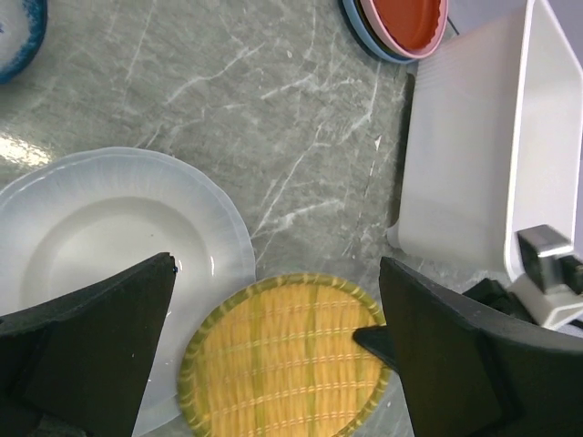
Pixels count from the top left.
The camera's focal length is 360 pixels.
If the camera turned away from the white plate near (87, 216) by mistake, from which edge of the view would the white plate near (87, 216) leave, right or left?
left
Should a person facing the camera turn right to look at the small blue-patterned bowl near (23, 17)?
yes
